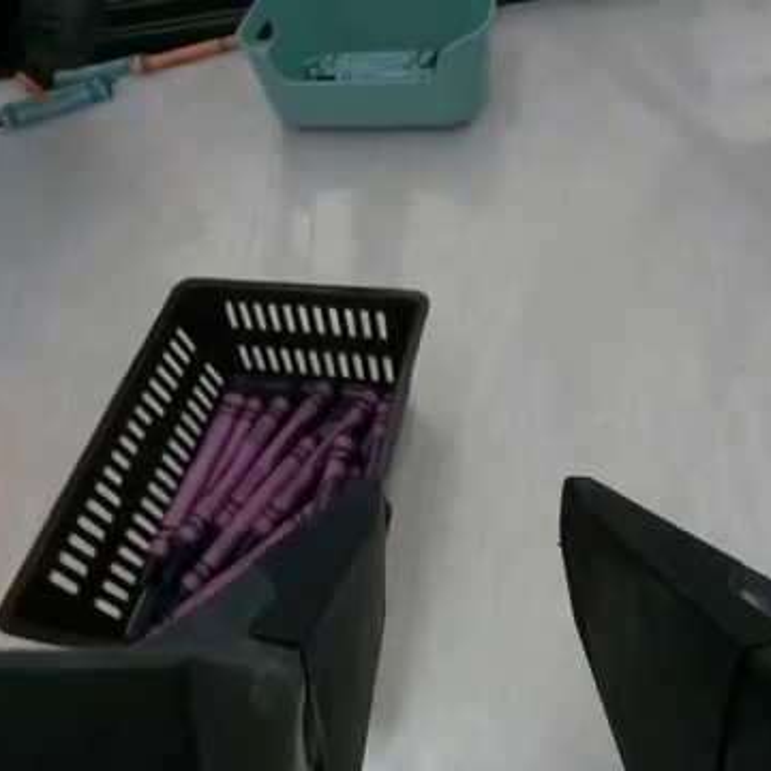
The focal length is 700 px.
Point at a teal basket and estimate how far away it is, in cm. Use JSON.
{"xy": [386, 33], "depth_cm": 49.0}
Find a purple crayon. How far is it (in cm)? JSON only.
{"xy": [234, 403], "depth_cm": 31.4}
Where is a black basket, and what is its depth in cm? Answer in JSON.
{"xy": [247, 335], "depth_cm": 31.7}
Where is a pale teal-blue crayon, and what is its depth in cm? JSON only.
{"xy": [20, 114], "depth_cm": 53.0}
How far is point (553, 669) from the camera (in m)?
0.24
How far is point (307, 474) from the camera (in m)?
0.29
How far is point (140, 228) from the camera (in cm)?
42.8
